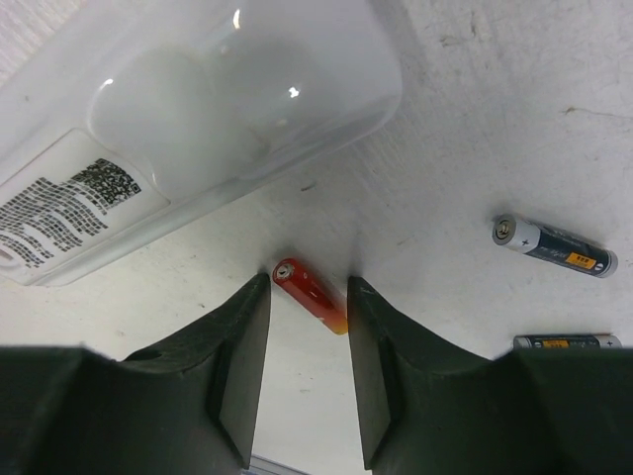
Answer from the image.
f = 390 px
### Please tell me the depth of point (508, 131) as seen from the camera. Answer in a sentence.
Seen from the camera, point (508, 131) lies at a depth of 4 inches.

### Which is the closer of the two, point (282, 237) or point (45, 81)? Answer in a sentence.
Of point (282, 237) and point (45, 81), the lower depth value goes to point (45, 81).

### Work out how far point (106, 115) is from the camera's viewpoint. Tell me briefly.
The camera's distance to point (106, 115) comes out to 3 inches.

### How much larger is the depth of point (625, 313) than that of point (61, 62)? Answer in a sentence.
Seen from the camera, point (625, 313) lies further off than point (61, 62) by about 3 inches.

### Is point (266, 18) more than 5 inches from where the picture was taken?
no

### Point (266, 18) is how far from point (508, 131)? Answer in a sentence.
A straight line from point (508, 131) to point (266, 18) would be 3 inches long.

